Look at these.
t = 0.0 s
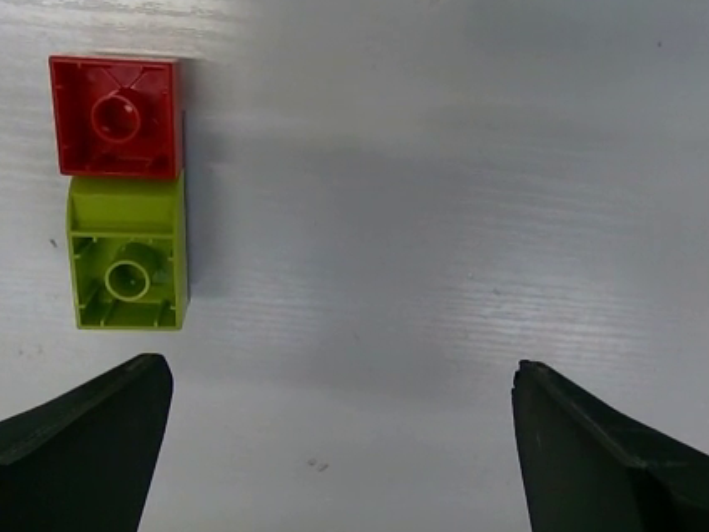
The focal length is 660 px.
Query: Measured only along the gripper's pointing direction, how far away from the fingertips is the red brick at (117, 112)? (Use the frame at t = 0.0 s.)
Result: Approx. 0.073 m
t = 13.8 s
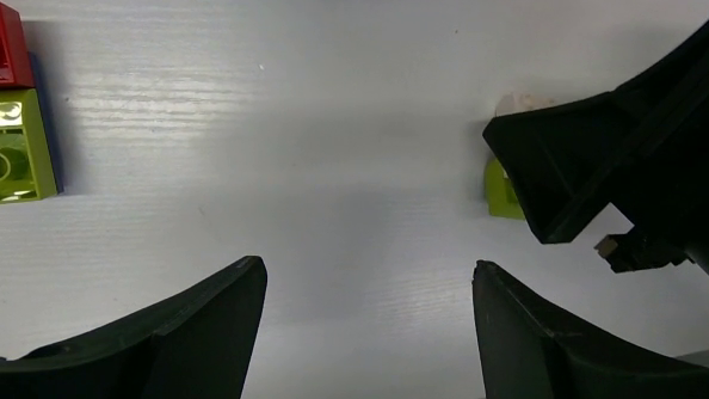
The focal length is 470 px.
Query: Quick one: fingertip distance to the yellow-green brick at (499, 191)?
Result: Approx. 0.148 m
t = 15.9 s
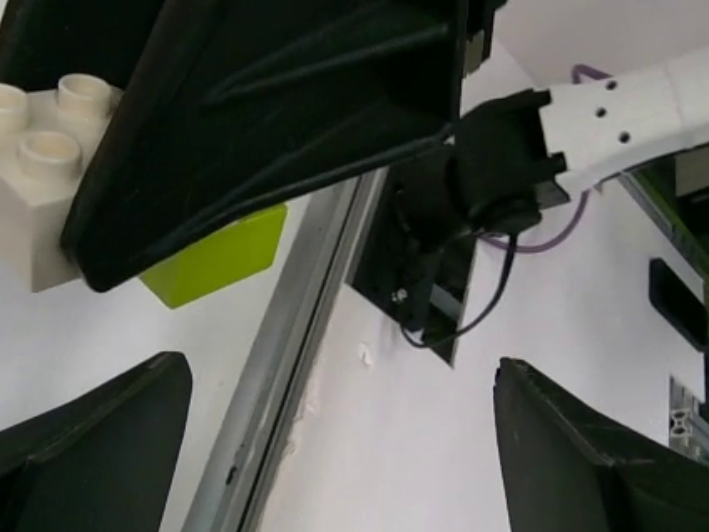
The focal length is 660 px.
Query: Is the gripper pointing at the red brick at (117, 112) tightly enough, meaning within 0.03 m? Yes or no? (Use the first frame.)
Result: No
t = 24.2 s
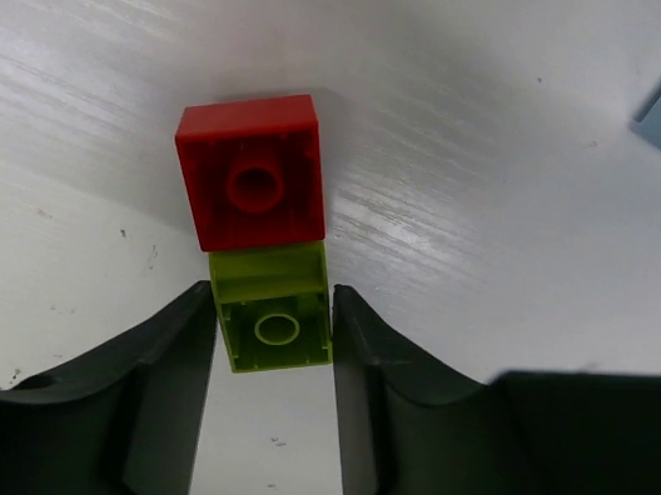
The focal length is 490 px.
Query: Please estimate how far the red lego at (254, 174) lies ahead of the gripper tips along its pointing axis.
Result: Approx. 0.008 m
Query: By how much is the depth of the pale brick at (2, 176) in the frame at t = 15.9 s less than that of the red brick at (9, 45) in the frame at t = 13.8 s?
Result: 0.084 m
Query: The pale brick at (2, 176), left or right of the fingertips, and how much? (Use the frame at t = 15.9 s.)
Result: Left 0.051 m
